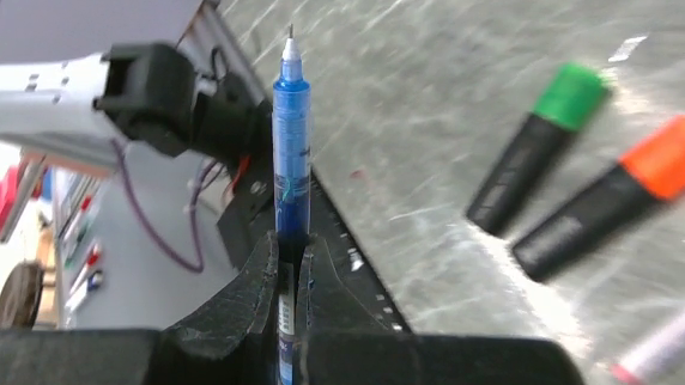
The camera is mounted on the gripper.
Input: Plotting raw top-origin pixel (x, y) centers on a standard y-up chart, which point sits nearer the chart's bottom, the orange marker @ (646, 178) or the green marker @ (577, 90)?
Output: The green marker
Input: With image rows numbered from the top starting at zero, is the row number of the orange marker @ (646, 178) smaller than that of the green marker @ (577, 90)?
Output: No
Input: Gust hitting the green marker @ (577, 90) on its outward-facing side: would it move left or right in the photo?
Output: Left
Input: After a left-right mirror of this image, would the green marker @ (577, 90) sit in the left or right half?
Output: Left
